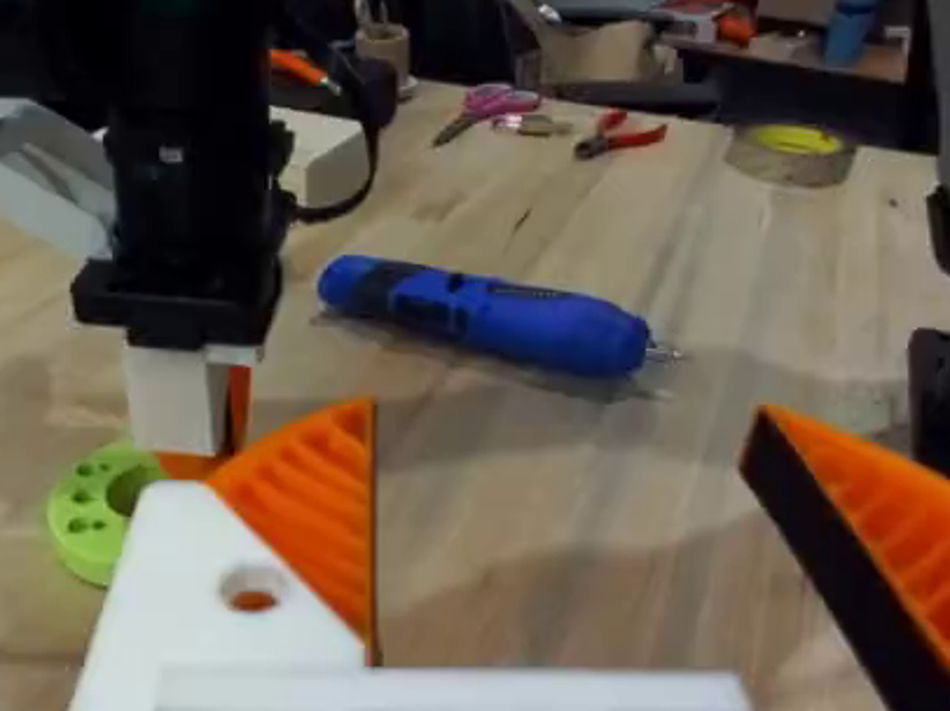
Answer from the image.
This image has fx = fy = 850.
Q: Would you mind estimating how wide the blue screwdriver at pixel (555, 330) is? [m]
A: 0.043 m
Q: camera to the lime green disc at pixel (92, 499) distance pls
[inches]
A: 15.2 in
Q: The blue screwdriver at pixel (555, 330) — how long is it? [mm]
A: 229 mm
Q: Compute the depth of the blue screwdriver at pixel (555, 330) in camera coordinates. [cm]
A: 48.4 cm
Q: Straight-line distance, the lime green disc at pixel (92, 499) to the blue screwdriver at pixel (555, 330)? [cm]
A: 26.5 cm
